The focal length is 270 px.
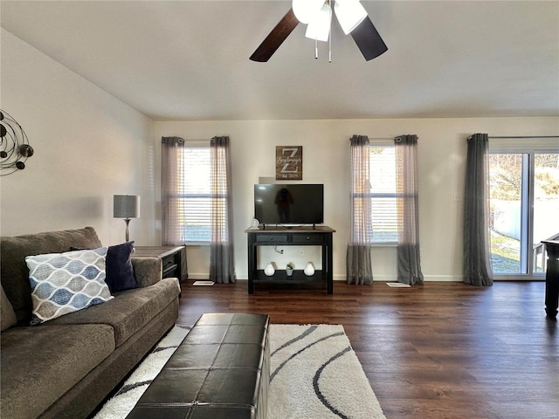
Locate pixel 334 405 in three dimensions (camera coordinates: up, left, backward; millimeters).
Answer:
(-1146, -324, -1579)

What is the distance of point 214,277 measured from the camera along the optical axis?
13.8ft

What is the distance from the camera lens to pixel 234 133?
432 centimetres

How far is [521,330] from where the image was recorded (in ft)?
8.55

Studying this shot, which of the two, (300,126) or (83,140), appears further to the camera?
(300,126)

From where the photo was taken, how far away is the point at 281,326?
8.57 feet

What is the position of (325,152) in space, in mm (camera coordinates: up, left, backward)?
(907, -727, -4285)

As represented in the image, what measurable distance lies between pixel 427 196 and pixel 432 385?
3.10 metres

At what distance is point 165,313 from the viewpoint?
238 cm

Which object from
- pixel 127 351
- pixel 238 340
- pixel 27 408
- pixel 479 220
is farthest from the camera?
pixel 479 220

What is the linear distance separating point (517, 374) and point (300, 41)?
117 inches

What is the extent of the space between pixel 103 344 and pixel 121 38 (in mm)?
2224

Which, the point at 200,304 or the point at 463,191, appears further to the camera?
the point at 463,191

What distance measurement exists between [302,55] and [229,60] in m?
0.67

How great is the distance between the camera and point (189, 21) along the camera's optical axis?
1.93 m

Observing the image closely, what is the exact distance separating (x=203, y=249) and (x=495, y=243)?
4.66m

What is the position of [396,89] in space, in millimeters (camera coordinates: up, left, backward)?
(1384, -1354, -3113)

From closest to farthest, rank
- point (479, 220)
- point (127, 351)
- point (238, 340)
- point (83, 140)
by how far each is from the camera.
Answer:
point (238, 340)
point (127, 351)
point (83, 140)
point (479, 220)

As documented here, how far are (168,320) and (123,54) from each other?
2388 mm

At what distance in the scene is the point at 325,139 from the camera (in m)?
4.28

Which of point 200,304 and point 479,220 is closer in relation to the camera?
point 200,304

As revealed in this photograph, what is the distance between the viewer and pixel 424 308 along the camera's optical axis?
10.4ft

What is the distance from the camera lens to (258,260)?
14.1 feet
